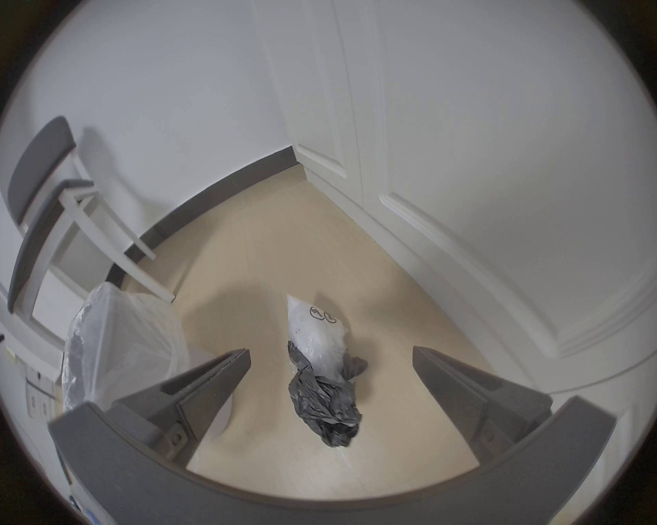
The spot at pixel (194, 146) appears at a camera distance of 503 mm.
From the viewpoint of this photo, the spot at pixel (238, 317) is 345 mm away.
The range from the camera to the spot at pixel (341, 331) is 256 mm.
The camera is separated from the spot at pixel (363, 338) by 274 mm.
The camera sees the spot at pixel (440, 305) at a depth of 267 mm.
